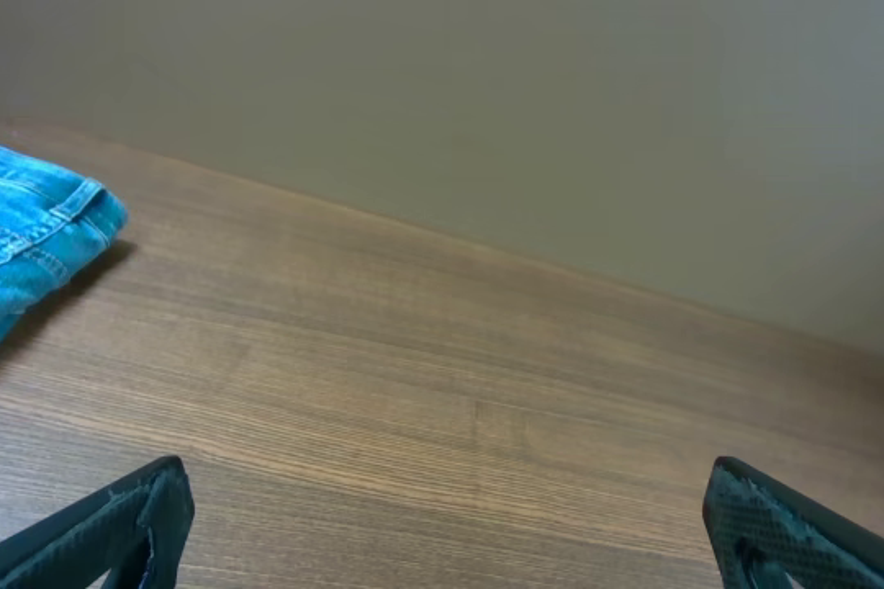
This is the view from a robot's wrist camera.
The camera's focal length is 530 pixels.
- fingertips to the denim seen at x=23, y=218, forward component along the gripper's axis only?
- 0.236 m
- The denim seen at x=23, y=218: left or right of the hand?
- left
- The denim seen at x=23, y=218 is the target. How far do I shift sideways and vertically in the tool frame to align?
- left by 0.261 m; down by 0.026 m
